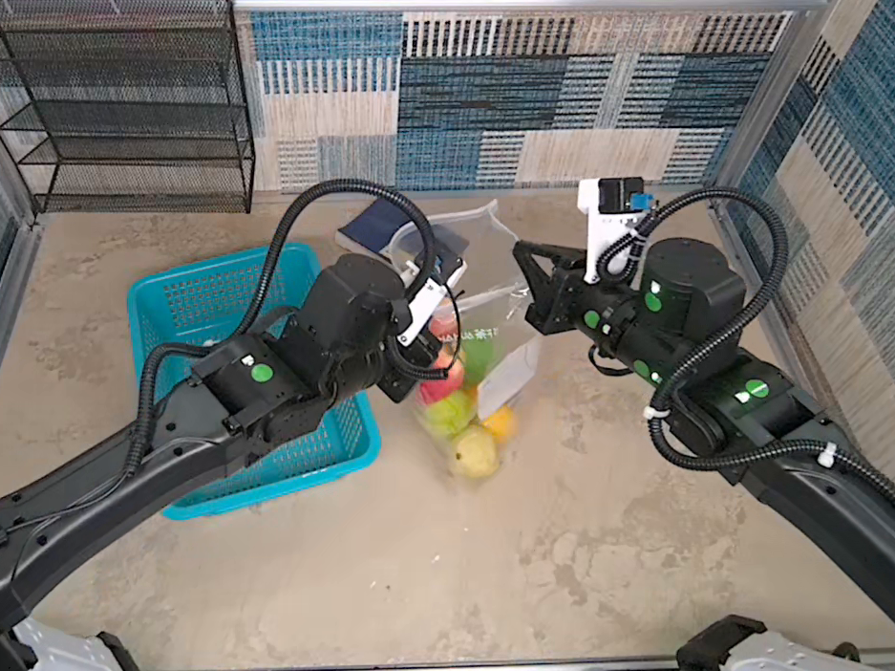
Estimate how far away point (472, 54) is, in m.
1.067
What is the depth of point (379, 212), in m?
1.217
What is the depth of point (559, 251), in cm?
65.7
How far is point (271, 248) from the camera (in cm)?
59.4
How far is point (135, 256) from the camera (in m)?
1.161
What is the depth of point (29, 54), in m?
1.037
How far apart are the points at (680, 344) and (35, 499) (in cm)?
46.2
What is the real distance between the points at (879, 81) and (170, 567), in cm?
104.5
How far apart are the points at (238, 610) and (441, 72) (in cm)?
77.9
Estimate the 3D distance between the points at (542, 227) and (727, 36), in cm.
38.0
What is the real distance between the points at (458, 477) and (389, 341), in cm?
31.0
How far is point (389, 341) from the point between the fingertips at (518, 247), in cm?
18.6
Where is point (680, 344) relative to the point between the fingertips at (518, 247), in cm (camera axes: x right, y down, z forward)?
8.1, 7.9, -17.8
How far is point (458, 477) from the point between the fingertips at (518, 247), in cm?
30.3
